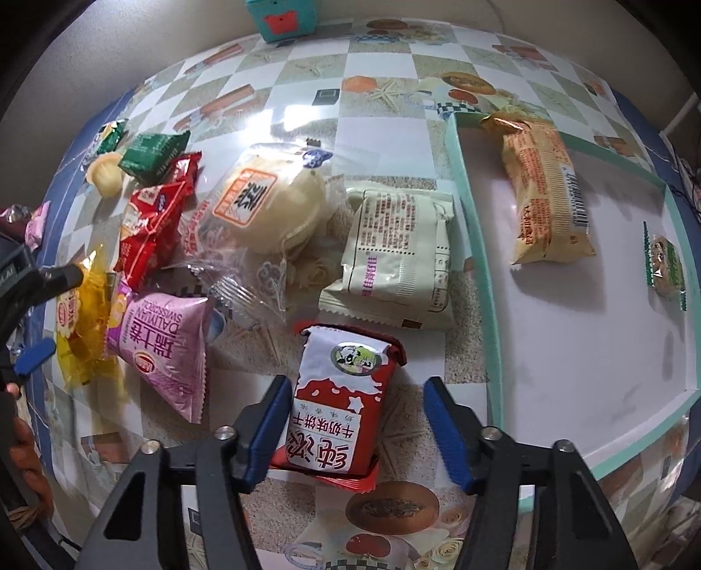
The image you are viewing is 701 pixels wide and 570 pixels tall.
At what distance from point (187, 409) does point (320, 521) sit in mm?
98

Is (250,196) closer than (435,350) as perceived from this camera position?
Yes

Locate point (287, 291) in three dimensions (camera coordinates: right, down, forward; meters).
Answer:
(-0.037, -0.009, 0.145)

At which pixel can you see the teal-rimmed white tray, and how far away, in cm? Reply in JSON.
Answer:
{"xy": [584, 336], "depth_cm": 12.5}

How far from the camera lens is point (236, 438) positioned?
0.228 ft

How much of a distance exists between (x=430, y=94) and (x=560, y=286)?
0.589ft

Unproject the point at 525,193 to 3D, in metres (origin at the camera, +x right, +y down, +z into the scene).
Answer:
(0.092, -0.063, 0.115)

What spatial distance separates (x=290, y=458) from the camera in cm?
10.6

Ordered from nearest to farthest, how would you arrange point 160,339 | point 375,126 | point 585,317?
point 160,339, point 585,317, point 375,126

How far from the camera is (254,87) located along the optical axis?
0.184 metres

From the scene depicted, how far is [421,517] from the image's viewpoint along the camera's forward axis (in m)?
0.118

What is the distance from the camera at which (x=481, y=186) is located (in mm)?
146

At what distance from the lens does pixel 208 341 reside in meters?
0.144

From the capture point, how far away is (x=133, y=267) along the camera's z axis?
0.113 metres

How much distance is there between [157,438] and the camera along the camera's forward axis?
134mm

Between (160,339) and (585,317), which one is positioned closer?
(160,339)

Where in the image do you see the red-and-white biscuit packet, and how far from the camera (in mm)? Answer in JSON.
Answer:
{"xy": [340, 399], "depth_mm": 109}

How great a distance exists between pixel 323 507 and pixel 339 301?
0.384 feet

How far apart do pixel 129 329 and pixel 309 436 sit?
113 mm
